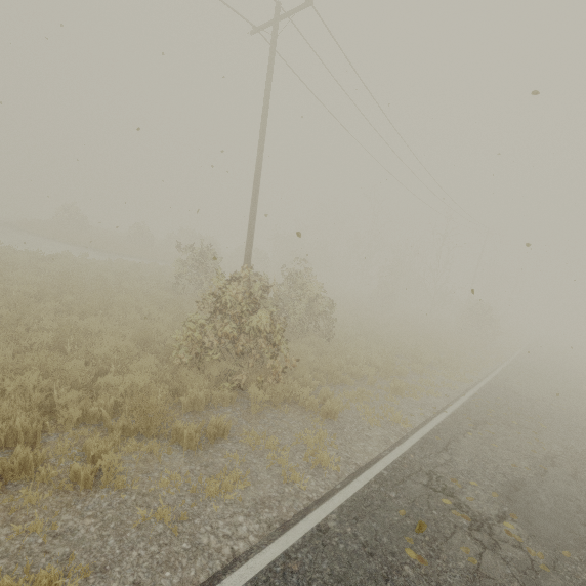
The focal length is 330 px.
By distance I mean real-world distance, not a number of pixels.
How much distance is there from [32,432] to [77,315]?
18.1 feet

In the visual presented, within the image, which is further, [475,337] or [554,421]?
[475,337]

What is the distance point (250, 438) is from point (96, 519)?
8.72 ft

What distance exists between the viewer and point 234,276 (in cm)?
848

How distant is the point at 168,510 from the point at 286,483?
1.83m

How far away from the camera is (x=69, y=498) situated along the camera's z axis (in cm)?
410

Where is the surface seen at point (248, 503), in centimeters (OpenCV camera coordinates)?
(-63, 299, 472)

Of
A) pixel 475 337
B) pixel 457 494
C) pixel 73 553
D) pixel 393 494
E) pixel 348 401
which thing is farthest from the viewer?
pixel 475 337

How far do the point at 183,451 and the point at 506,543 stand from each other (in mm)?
5019

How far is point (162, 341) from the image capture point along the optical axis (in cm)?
966

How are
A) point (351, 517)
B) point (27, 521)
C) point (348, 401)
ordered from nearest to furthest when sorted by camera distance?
point (27, 521), point (351, 517), point (348, 401)

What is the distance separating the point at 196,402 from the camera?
672 cm

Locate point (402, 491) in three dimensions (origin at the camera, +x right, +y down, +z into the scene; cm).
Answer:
(182, 330, 553)

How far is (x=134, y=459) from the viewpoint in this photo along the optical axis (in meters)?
5.00

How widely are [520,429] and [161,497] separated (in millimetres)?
9765

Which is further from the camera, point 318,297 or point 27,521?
point 318,297

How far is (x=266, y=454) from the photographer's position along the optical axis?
19.4 feet

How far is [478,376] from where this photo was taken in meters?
15.3

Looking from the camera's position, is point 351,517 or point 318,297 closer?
point 351,517

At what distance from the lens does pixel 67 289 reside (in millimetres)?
11525

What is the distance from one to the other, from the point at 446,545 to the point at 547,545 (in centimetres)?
183

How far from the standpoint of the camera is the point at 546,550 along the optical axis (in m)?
4.90

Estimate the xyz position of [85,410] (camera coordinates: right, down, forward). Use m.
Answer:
(-3.52, 1.99, 5.61)
